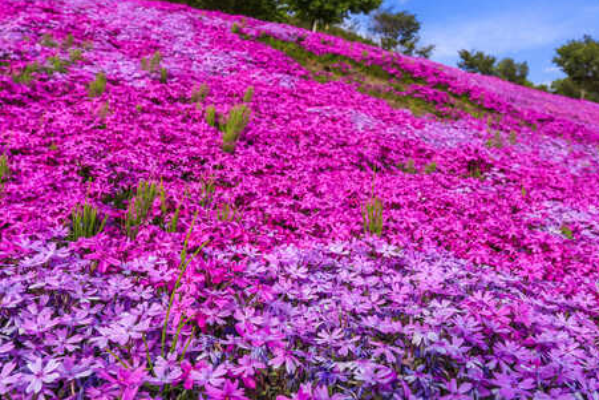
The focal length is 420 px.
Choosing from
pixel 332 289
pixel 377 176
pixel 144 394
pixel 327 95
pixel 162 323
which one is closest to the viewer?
pixel 144 394

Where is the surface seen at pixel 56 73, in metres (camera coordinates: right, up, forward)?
(-4.24, 2.24, 7.31)

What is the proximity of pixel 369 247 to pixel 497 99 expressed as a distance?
1375 cm

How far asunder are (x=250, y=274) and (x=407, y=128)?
708 cm

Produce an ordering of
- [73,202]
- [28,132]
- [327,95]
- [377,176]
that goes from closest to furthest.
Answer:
[73,202]
[28,132]
[377,176]
[327,95]

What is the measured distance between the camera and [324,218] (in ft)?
15.0

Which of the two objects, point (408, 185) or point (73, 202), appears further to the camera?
point (408, 185)

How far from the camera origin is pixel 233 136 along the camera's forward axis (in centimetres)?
614

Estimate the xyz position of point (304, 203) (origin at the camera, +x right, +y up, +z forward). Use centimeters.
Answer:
(7, -3, 480)

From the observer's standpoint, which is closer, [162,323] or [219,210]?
[162,323]

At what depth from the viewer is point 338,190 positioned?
17.6 feet

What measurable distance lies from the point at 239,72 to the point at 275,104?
2404 millimetres

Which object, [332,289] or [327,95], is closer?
[332,289]

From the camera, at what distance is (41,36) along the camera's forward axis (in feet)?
29.8

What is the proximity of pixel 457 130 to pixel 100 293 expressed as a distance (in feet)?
30.5

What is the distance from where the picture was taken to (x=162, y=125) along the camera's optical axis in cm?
626

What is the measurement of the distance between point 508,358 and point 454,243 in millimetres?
2081

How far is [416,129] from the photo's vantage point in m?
9.29

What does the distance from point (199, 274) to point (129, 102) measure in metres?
4.94

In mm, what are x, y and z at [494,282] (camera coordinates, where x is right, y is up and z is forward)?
(1504, -617, 3204)

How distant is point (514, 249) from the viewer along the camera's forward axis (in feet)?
14.5

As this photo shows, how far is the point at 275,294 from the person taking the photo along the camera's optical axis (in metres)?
2.80

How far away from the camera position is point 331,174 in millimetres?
5946
